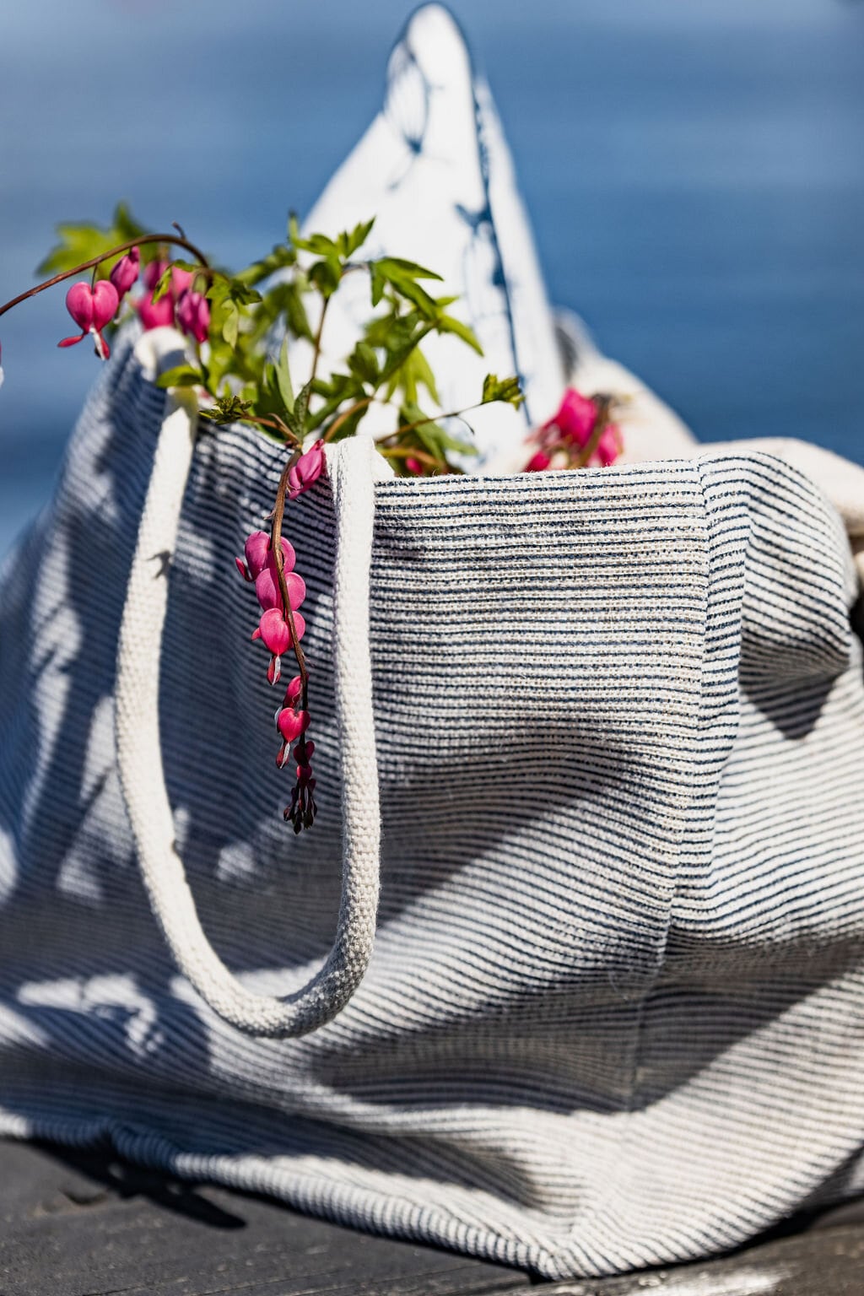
(1) i wonder if the green leaf located at (92, 243) is wider than 6 cm
(A) No (B) Yes
Solution: (A) No
(2) Give me a length estimate for the bleeding heart flower located at (92, 312). In cm, please.
Solution: 2.7 cm
(3) depth of the bleeding heart flower located at (92, 312)
(A) 73.0 cm (B) 35.4 cm (C) 150.6 cm
Solution: (A) 73.0 cm
(4) How wide is the bleeding heart flower located at (92, 312), for grasping purposes?
(A) 14.8 cm (B) 1.7 cm (C) 3.5 cm (D) 7.2 cm
Solution: (B) 1.7 cm
(5) Who is nearer to the camera, the green leaf located at (92, 243) or the white cotton cord?
(A) the green leaf (B) the white cotton cord
Solution: (B) the white cotton cord
